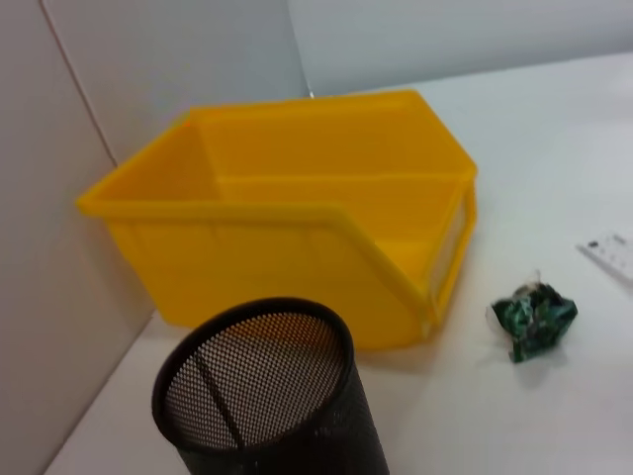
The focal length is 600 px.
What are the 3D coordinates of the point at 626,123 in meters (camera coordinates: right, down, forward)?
(0.275, -0.101, 0.527)

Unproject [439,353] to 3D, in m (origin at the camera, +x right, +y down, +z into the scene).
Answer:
(0.078, 0.068, 0.362)

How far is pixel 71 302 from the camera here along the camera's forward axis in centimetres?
39.2

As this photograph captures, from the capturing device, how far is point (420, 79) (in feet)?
2.48

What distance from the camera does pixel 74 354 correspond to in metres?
0.39

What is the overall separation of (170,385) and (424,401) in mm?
150

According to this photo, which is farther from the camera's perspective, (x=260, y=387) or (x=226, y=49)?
(x=226, y=49)

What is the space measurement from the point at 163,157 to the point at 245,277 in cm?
12.7

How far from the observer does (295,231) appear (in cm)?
32.3

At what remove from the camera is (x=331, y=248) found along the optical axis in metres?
0.32

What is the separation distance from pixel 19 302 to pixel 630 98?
0.54 meters

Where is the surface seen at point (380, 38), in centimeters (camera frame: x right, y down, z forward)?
(8.6, -24.6, 73.8)

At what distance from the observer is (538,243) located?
423 mm

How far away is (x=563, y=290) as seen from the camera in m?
0.38

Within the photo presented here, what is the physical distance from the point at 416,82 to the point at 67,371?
53.8 centimetres

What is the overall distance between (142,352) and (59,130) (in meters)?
0.16

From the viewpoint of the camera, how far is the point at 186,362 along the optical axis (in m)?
0.26

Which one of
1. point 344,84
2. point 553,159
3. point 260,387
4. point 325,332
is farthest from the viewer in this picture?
point 344,84

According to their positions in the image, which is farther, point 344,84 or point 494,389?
point 344,84

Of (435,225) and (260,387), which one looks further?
(435,225)

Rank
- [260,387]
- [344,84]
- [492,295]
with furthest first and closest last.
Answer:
1. [344,84]
2. [492,295]
3. [260,387]

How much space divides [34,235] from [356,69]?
509mm

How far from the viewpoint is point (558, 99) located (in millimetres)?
598
